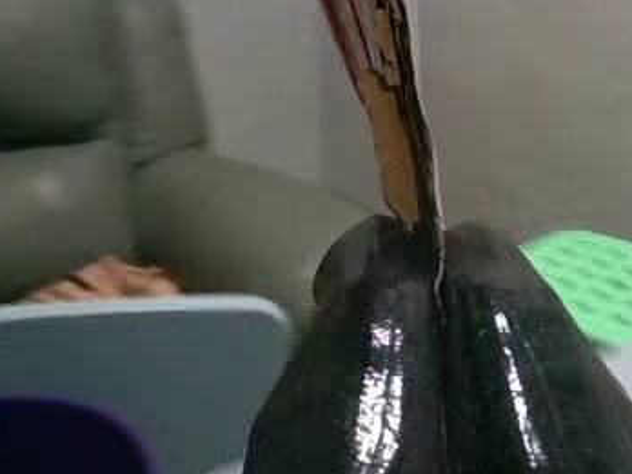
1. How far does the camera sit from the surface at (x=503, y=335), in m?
Approximately 0.069 m.
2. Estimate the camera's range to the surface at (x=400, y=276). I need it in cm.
Somewhere near 7.7 cm.
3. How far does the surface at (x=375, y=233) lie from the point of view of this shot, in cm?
Roughly 8.6 cm from the viewpoint.
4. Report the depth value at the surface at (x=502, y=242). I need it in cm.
8.5 cm.
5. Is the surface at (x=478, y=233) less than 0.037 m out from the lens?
No
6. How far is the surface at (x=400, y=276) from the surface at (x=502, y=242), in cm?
Around 1.6 cm, point to point.
